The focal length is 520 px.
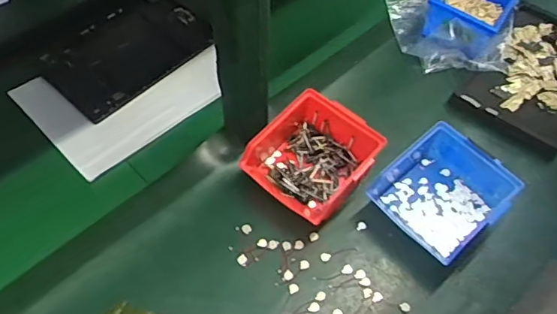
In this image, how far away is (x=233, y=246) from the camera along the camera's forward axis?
586 mm

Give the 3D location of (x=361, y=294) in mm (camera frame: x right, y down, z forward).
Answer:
(90, 149, 558)

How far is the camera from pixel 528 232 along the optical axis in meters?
0.607

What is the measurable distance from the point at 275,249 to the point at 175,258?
11.3cm

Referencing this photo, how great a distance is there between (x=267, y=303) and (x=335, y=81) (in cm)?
33.9

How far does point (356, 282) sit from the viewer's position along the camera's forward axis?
56.4 centimetres

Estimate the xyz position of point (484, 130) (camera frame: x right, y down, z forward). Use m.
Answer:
(0.264, -0.034, 0.663)

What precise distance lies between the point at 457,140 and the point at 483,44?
184mm

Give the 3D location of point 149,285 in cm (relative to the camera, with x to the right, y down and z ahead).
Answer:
(-14.1, 14.1, 56.7)

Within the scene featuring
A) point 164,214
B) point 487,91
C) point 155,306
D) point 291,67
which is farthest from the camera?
point 291,67

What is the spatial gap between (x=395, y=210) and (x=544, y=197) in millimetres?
186

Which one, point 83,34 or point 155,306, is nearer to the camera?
point 155,306

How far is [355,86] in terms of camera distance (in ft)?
2.409

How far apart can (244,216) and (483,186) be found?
0.928ft

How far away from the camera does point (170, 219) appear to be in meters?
0.608

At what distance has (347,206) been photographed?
0.615 m

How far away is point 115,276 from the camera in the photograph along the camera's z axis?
1.880ft

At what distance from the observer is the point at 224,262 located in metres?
0.576

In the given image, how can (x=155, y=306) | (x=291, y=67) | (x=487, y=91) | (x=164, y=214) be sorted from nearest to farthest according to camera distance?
(x=155, y=306)
(x=164, y=214)
(x=487, y=91)
(x=291, y=67)

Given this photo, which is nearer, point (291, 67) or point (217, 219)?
point (217, 219)

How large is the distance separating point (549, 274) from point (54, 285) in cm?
54.6

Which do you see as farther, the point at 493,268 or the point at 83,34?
the point at 83,34

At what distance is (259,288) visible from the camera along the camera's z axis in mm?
559
